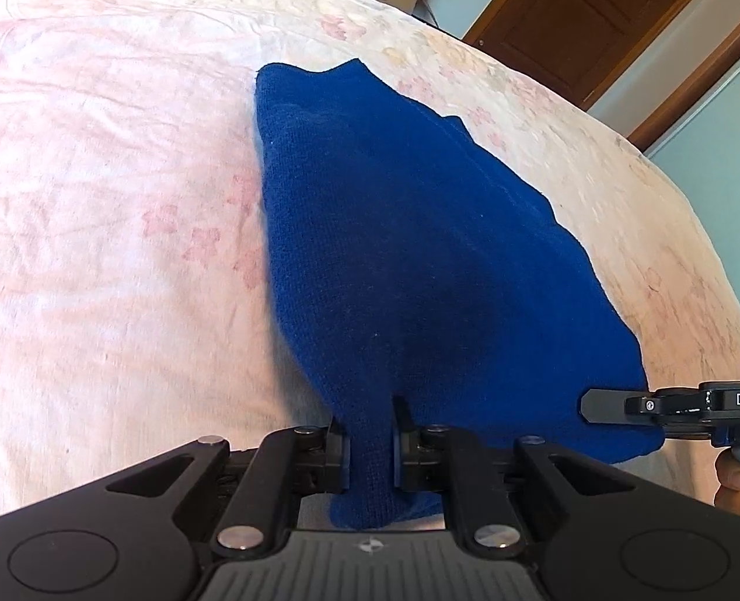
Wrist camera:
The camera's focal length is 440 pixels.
| estimated depth of the pink bed seen at [83, 178] | 16.8 cm. |
| real distance the blue sweater seen at [422, 243] to the pink bed seen at [83, 178] | 16.2 cm. |
| straight-line distance the spot at pixel [547, 299] to the spot at pixel [252, 52] | 25.6 cm. |
| the blue sweater seen at [422, 243] depth estimate | 18.9 cm. |
| more distant of the spot at pixel [252, 52] / the spot at pixel [551, 361] | The spot at pixel [252, 52]. |
| camera-to-spot at pixel [565, 416] distance | 19.1 cm. |
